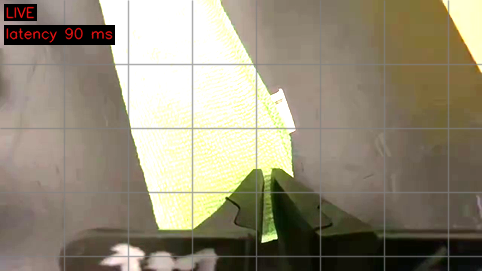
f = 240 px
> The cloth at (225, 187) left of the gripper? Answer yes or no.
Yes
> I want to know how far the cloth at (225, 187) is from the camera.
4.5 in
